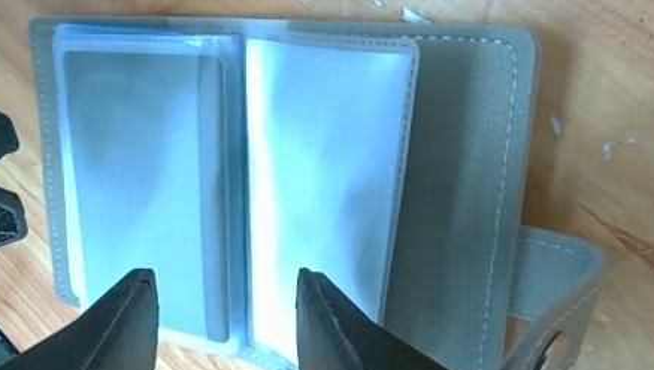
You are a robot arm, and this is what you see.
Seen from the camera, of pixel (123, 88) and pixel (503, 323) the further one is pixel (123, 88).
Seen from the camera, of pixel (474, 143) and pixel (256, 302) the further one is pixel (256, 302).
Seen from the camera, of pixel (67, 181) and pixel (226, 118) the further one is pixel (67, 181).
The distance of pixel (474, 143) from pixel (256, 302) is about 0.08 m.
